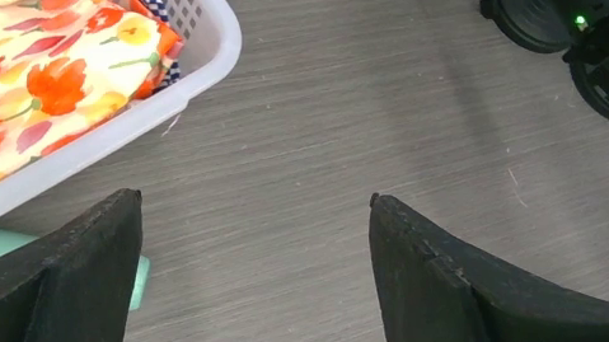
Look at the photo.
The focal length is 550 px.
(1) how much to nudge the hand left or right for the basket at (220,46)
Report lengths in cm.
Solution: left 2.5 cm
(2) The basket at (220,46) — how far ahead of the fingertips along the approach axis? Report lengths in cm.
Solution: 19.6 cm
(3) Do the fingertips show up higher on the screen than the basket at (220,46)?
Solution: no
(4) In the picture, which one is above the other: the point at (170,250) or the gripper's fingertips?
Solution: the gripper's fingertips
